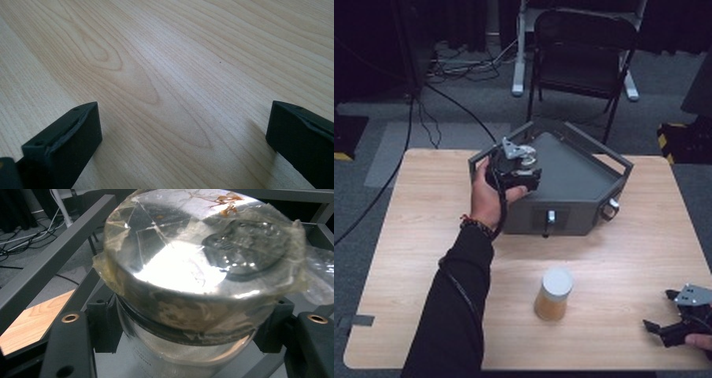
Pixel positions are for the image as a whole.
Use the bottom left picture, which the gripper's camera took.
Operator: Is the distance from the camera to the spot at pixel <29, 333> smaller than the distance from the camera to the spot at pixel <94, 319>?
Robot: No.
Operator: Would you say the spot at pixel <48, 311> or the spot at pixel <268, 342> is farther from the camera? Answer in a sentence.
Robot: The more distant is the spot at pixel <48, 311>.
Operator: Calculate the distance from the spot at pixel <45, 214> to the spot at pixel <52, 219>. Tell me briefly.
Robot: Around 0.123 m, point to point.
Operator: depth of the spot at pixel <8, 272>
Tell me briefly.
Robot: Close to 1.388 m.
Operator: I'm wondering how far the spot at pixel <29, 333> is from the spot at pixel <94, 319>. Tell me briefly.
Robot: 0.268 m or so.
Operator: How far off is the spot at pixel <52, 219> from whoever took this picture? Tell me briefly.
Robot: About 1.911 m from the camera.
